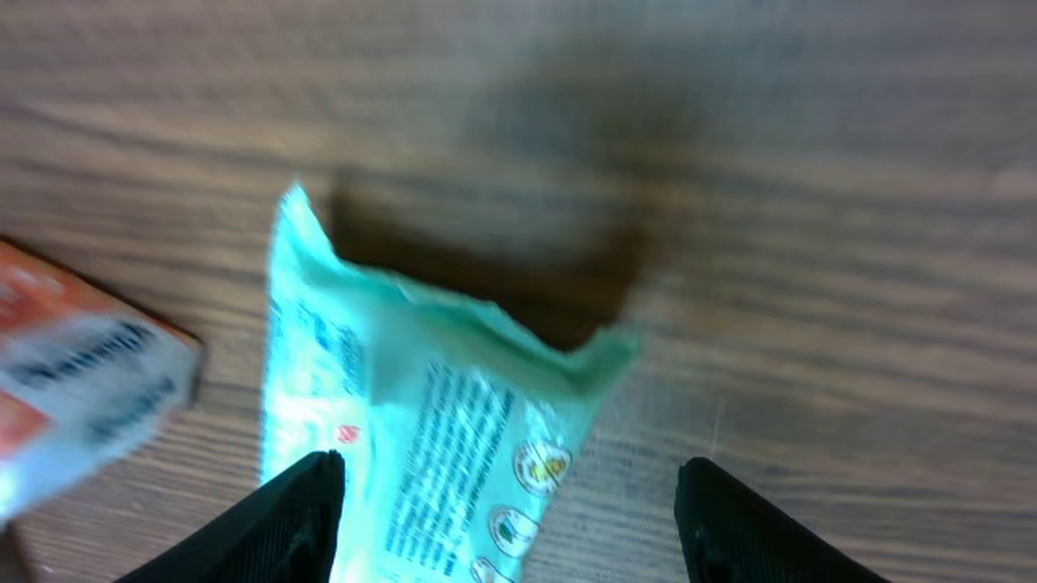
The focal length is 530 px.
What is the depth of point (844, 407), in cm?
11.9
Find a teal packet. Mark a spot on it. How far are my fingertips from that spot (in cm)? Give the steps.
Where the fingertips would meet: at (512, 482), depth ≈ 9.5 cm
Teal packet: at (415, 382), depth ≈ 10.0 cm
Forward = object depth - fingertip depth = 10.0 - 9.5 = 0.5 cm
Right of the fingertips ≈ -1.9 cm
Down from the fingertips ≈ -1.7 cm
Total distance = √(forward² + right² + down²) = √(0.5² + (-1.9)² + (-1.7)²) = 2.6 cm
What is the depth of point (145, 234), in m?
0.14
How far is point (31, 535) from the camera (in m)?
0.18
